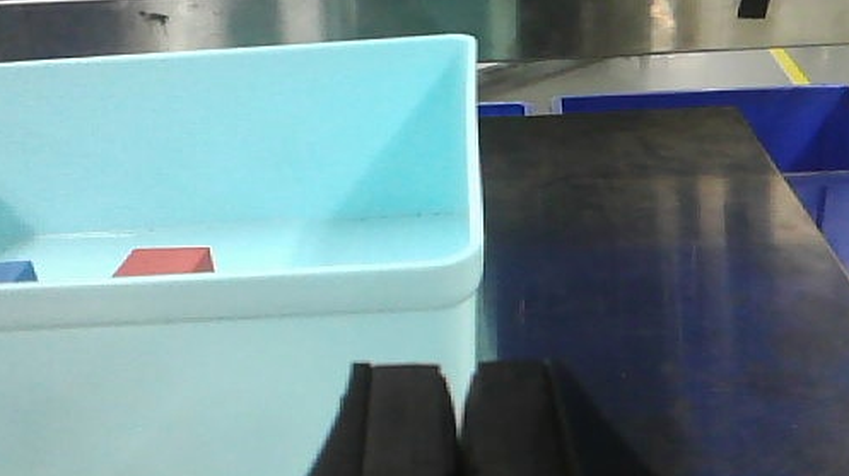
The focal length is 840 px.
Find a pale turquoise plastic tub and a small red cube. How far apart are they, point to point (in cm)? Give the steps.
Pale turquoise plastic tub: pixel (200, 388), depth ~ 24.2 cm
Small red cube: pixel (164, 261), depth ~ 36.0 cm
Gap across the image ~ 5.7 cm
Depth gap = 36.0 - 24.2 = 11.8 cm
Distance = sqrt(gap across the image**2 + depth gap**2) = sqrt(5.7**2 + 11.8**2) = 13.1 cm
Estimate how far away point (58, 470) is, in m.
0.257
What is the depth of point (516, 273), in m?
0.419
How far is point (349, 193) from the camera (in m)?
0.471
